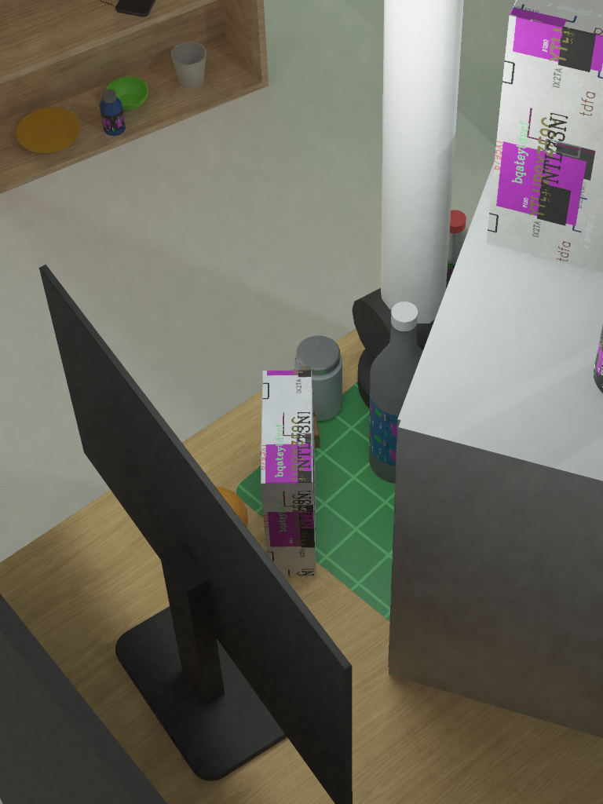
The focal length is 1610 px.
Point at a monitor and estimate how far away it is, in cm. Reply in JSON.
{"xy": [206, 590], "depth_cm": 166.5}
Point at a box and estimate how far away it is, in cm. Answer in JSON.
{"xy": [289, 470], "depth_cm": 181.0}
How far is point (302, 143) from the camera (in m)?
3.595
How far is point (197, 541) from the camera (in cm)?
161.4
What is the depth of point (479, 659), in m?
1.785
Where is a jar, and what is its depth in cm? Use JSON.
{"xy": [323, 374], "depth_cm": 202.2}
